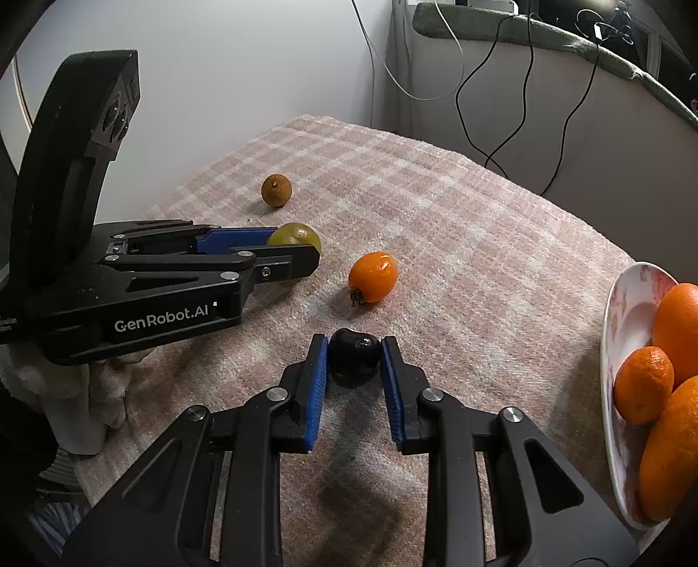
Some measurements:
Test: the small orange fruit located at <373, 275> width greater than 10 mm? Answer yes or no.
Yes.
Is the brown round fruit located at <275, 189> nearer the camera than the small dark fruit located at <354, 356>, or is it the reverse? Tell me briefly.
The small dark fruit is the nearer one.
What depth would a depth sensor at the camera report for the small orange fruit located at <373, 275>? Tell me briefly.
Around 136 mm.
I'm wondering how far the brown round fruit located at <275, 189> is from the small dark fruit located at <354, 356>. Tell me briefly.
Straight line: 144 mm.
